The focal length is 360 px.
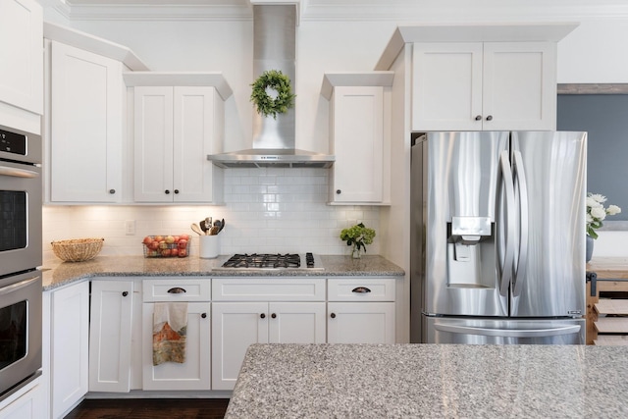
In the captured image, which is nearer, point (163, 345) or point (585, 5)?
point (163, 345)

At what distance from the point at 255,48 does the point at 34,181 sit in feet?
6.17

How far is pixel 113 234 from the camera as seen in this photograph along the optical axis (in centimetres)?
302

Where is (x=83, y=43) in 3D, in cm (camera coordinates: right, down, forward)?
(-154, -111, 239)

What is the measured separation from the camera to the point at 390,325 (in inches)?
93.8

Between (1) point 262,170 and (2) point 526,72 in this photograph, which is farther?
(1) point 262,170

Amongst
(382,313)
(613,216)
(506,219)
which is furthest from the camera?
(613,216)

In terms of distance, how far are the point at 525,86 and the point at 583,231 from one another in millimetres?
961

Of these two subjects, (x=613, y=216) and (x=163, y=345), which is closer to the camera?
(x=163, y=345)

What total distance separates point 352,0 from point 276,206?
1.80m

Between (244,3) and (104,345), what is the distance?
2.77 metres

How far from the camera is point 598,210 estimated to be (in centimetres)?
244

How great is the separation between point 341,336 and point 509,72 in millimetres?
2026

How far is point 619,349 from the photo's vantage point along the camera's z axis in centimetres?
101

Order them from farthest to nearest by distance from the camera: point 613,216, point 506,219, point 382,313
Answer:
point 613,216 > point 382,313 > point 506,219

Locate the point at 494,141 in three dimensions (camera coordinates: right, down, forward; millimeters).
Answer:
(1026, -386, 2041)

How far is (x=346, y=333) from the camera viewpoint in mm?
2377

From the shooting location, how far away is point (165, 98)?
266cm

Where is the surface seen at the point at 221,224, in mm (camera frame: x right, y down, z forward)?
(-766, 122, 2959)

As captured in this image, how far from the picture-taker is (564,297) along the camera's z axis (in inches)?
81.1

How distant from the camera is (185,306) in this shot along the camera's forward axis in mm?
2334

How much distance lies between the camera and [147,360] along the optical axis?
7.68 feet

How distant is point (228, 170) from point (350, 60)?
1404 mm
